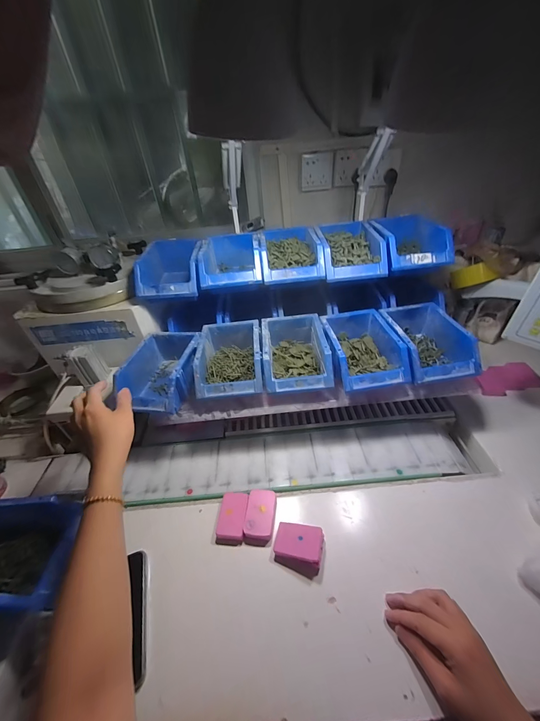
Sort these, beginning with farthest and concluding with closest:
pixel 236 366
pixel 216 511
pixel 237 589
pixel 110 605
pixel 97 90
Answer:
pixel 97 90 > pixel 236 366 > pixel 216 511 > pixel 237 589 > pixel 110 605

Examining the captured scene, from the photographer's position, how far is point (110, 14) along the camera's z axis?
666 millimetres

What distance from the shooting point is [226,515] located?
1.503ft

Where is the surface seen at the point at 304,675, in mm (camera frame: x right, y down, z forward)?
(41, 373, 331)

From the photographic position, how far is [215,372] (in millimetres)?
553

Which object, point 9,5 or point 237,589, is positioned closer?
point 237,589

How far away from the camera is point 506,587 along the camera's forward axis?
369 millimetres

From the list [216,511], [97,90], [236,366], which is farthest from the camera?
[97,90]

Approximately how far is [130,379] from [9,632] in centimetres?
35.6

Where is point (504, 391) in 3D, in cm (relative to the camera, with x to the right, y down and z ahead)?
(50.2, 6.6, 59.9)

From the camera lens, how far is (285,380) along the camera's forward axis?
19.65 inches

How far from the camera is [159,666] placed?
33.5 cm

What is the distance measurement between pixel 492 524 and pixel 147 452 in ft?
2.005

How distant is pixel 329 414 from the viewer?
61.9 cm

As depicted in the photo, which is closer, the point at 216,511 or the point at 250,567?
the point at 250,567

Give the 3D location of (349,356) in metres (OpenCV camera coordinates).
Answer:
(0.158, -0.008, 0.554)

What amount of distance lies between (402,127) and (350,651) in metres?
1.073

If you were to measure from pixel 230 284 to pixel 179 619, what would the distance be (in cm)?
52.5

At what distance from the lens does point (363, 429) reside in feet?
1.875

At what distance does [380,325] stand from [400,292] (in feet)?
1.047

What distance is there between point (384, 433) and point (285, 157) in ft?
2.516

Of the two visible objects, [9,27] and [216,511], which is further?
[9,27]

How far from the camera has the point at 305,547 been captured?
15.83 inches
